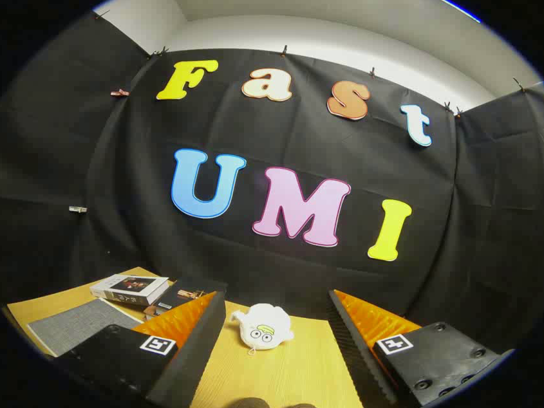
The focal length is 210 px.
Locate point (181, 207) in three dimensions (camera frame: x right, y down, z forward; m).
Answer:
(-0.404, 0.017, 0.881)

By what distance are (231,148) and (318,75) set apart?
0.648 metres

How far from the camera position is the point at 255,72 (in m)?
0.916

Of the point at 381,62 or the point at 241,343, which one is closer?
the point at 241,343

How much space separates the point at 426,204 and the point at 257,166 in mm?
848

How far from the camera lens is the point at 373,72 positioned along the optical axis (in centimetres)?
90.1

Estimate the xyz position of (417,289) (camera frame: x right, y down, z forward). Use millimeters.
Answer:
(760, 517, 828)

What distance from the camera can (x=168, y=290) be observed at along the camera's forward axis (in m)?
0.534

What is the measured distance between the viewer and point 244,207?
872mm

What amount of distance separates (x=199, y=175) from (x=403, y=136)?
100.9cm

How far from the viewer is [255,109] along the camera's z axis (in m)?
0.899

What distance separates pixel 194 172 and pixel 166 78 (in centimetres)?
76.2

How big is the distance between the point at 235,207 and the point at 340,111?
70.7 cm

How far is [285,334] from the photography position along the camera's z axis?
49.3cm

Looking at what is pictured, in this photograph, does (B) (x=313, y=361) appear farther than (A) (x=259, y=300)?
No

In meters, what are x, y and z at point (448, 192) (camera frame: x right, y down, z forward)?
(0.946, -0.080, 0.845)

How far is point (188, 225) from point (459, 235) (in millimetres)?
1366

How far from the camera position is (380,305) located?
32.55 inches

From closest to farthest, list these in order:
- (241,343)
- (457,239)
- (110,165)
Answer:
1. (241,343)
2. (457,239)
3. (110,165)

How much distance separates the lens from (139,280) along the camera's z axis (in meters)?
0.578

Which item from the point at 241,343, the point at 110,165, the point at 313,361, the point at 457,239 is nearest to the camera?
the point at 313,361

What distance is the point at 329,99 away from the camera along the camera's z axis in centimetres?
88.9

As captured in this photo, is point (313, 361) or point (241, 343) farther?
point (241, 343)
